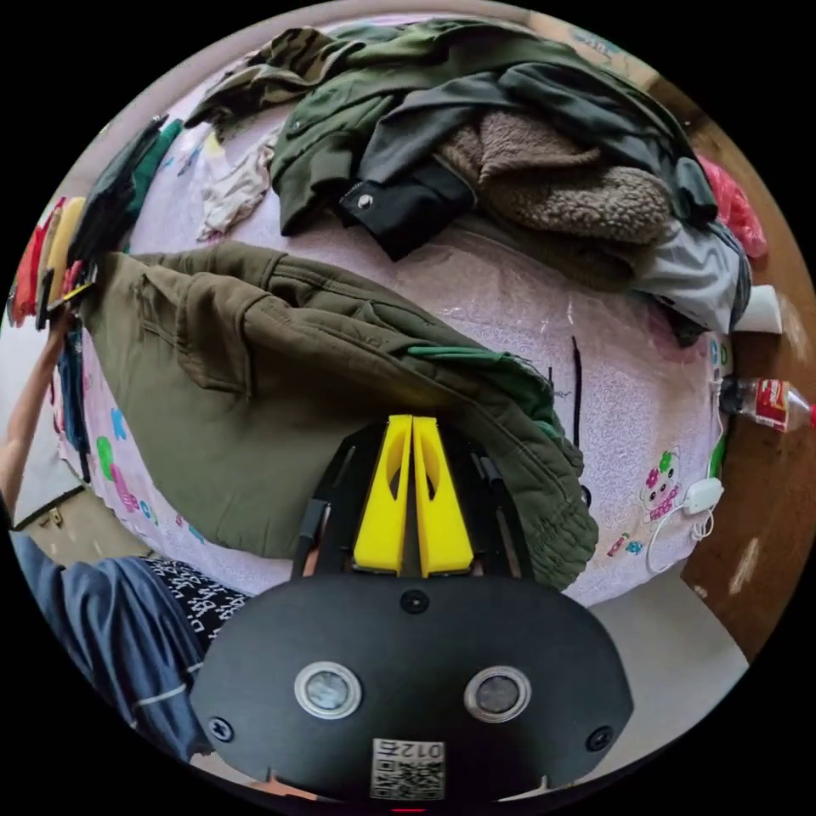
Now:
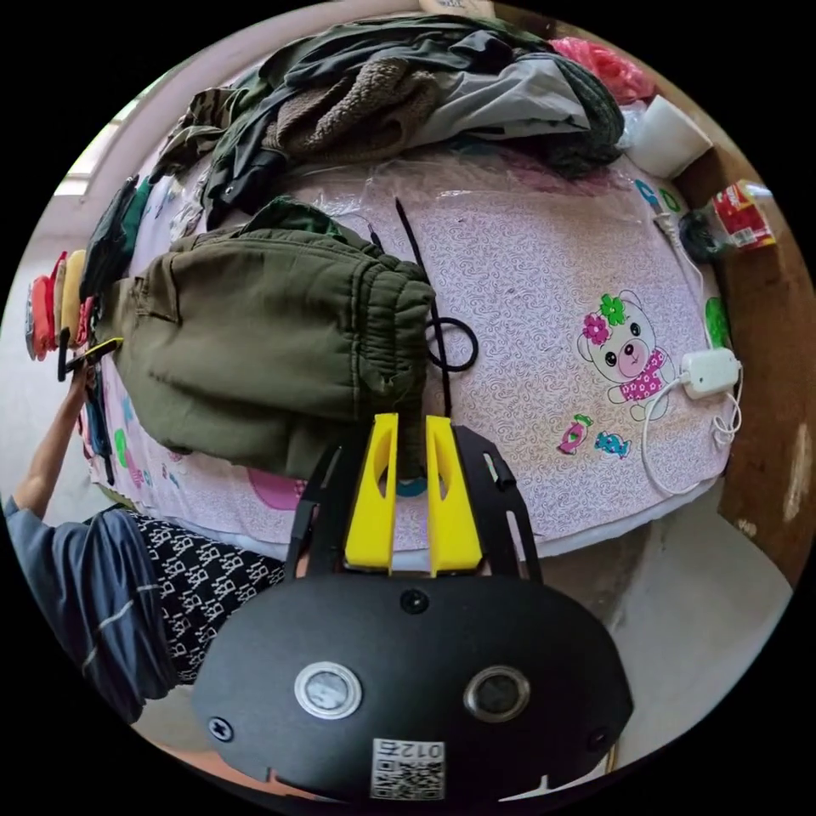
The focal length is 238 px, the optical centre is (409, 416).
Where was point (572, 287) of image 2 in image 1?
[652, 448]
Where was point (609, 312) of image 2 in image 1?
[663, 464]
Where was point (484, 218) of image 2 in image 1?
[625, 381]
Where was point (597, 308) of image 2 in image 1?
[658, 462]
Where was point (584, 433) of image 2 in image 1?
[623, 543]
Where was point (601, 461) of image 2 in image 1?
[625, 558]
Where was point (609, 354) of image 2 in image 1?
[652, 493]
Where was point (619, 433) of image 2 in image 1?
[640, 540]
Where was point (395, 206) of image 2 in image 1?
[572, 344]
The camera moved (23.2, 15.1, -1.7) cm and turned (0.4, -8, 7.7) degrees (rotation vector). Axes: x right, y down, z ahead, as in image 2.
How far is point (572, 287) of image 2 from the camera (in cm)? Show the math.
In image 1: (652, 448)
Lens distortion: too large to triangulate
Estimated depth ≈ 21.9 cm
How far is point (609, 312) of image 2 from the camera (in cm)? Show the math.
In image 1: (663, 464)
Lens distortion: too large to triangulate
Estimated depth ≈ 21.6 cm
